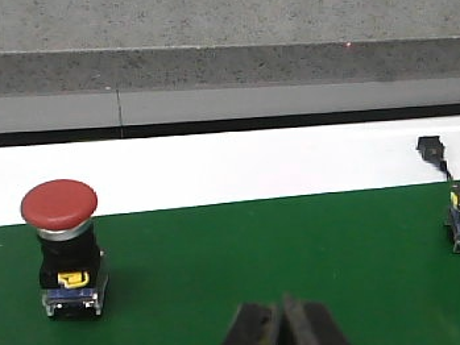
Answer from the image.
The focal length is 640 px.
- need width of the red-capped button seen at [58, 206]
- Something like 3.7 cm.
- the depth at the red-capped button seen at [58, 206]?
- Depth: 33.1 cm.
